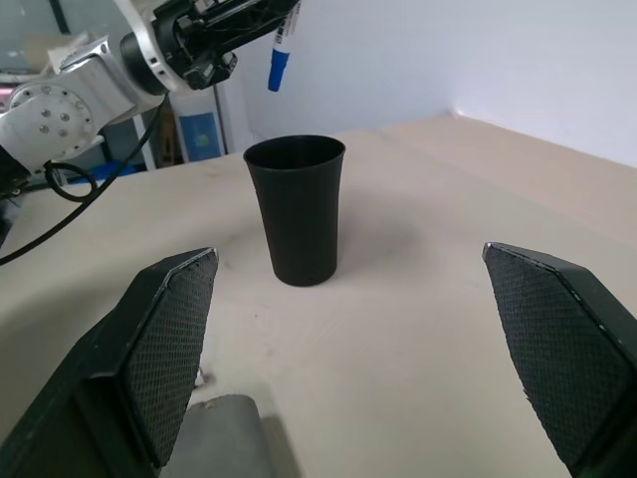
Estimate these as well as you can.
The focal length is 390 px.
* **farthest of the spot at pixel 168,78 and the spot at pixel 570,314:** The spot at pixel 168,78.
* **closer to camera (the spot at pixel 272,261 vs the spot at pixel 259,434):** The spot at pixel 259,434.
* **the spot at pixel 168,78 distance from the spot at pixel 259,434:** 24.2 centimeters.
